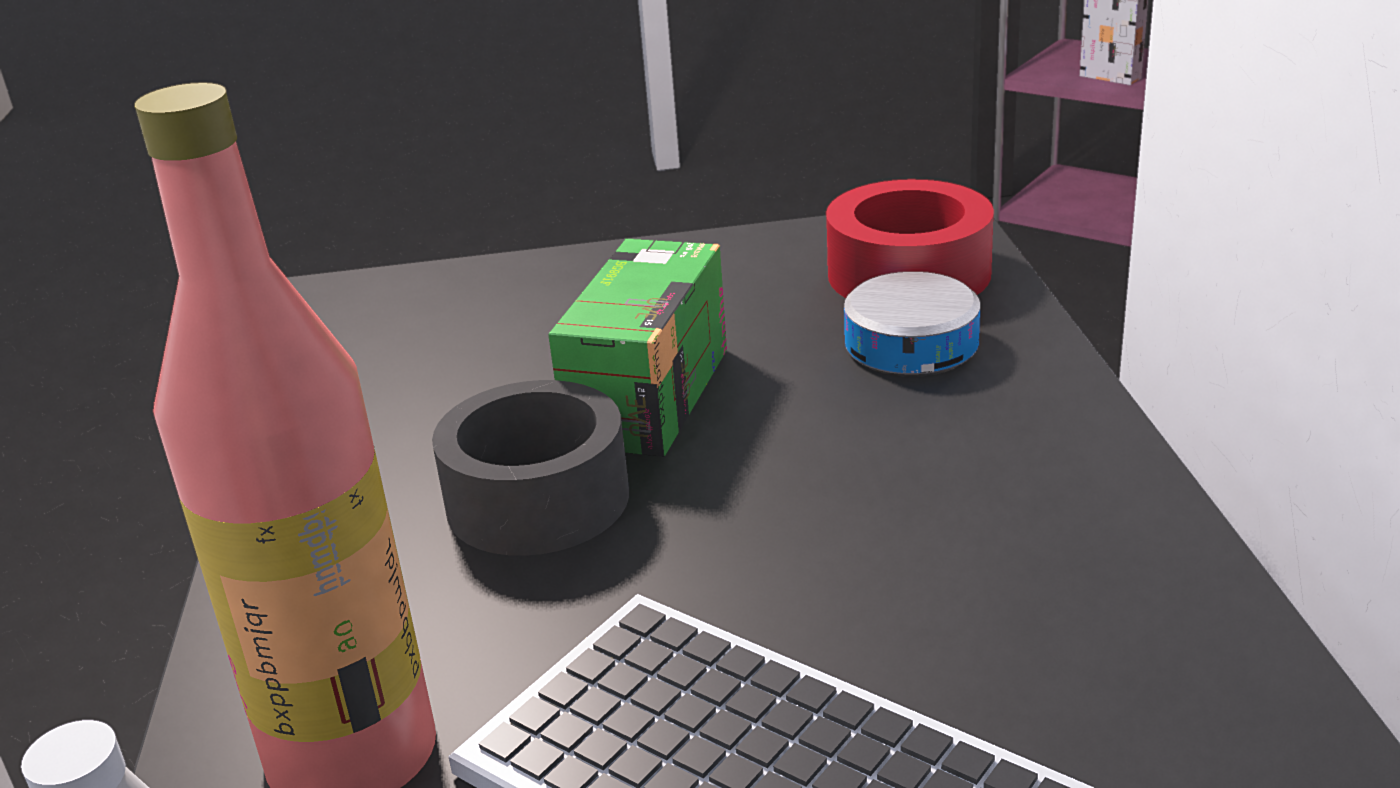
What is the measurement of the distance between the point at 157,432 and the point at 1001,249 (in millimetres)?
1498

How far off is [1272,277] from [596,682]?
1.820 feet

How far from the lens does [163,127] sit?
0.478 m

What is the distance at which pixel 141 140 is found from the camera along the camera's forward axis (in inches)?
128.80

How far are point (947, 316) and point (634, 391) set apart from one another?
0.206 m

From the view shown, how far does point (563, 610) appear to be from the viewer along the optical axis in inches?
28.06

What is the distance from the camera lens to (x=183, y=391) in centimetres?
51.5

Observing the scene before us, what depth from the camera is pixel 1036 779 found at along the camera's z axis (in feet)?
1.886

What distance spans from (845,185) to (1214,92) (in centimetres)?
177.4

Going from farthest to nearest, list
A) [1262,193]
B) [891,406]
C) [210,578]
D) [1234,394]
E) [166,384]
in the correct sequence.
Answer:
[1234,394]
[1262,193]
[891,406]
[210,578]
[166,384]

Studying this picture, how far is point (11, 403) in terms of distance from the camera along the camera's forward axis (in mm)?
2228

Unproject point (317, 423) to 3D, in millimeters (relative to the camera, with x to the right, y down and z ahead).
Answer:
(-140, 11, 525)

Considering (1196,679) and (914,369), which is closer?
(1196,679)

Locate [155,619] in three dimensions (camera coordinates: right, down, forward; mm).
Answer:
(-659, 273, 1731)

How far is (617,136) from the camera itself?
3074mm

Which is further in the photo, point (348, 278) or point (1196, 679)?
point (348, 278)

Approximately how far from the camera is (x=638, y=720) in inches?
24.29
